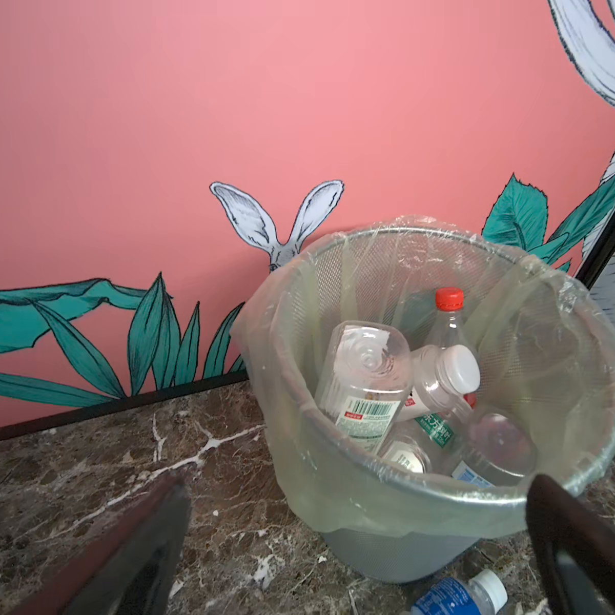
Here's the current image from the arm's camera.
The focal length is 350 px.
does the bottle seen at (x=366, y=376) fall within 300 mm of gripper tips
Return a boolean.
True
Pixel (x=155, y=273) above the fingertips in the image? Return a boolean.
True
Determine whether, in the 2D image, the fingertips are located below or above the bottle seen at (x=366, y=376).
Below
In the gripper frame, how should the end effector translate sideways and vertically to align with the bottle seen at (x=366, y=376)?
13 mm to the right and 103 mm down
